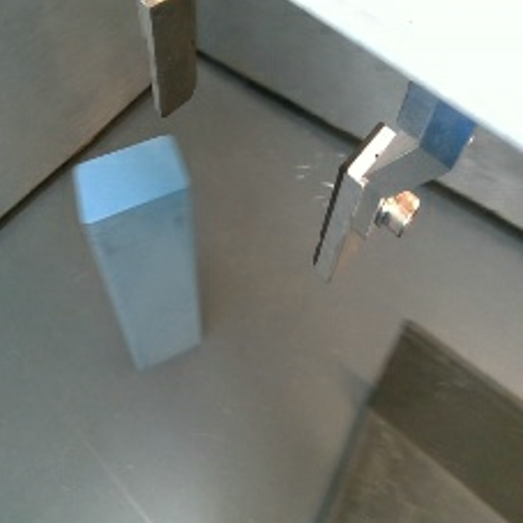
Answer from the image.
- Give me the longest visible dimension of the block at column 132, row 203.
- 100 mm or so.
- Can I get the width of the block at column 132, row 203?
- Approximately 39 mm.
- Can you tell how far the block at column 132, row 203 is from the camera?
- About 135 mm from the camera.
